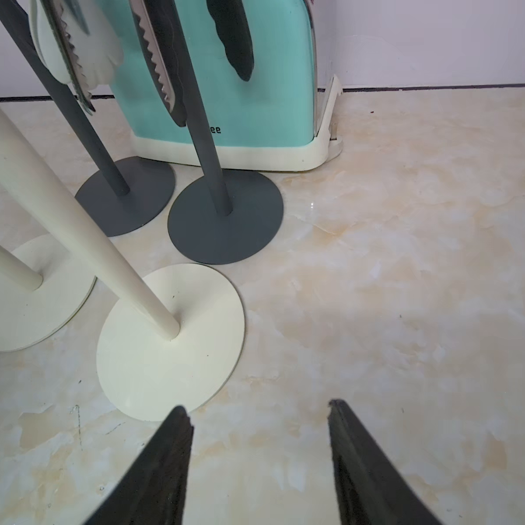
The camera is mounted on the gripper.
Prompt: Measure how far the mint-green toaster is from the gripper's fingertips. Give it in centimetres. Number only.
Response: 29.0

